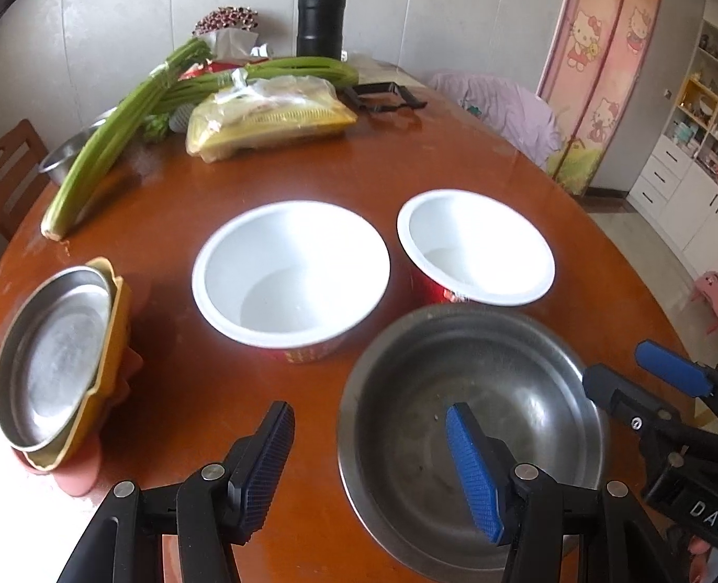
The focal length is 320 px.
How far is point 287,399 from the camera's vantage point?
176 millimetres

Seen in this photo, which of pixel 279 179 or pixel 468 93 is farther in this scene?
pixel 468 93

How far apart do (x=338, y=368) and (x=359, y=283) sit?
5.4 centimetres

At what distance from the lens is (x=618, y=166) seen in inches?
70.49

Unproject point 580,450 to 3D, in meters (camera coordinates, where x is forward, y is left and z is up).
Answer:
(0.130, -0.122, -0.085)

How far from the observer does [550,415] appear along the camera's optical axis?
0.515 feet

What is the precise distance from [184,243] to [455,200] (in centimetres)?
23.0

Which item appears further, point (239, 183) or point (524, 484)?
point (239, 183)

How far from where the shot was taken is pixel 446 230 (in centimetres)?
24.2

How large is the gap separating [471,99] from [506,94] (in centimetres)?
15.6

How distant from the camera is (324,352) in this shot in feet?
0.613

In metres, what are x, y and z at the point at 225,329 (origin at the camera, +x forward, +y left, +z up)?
(0.141, 0.062, -0.017)

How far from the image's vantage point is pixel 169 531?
56 millimetres

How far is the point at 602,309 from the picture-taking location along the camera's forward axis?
0.238 meters

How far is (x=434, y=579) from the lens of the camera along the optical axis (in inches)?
3.29

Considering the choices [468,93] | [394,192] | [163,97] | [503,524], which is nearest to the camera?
[503,524]

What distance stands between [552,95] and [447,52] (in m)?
0.702

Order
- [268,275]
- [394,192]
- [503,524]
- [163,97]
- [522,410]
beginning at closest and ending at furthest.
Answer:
1. [503,524]
2. [522,410]
3. [268,275]
4. [394,192]
5. [163,97]

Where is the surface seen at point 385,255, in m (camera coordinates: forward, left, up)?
(0.178, -0.015, 0.020)

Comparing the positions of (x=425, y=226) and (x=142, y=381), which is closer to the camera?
(x=142, y=381)

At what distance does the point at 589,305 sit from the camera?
239mm

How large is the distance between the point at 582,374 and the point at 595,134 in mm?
2199

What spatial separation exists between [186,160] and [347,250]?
31.4cm
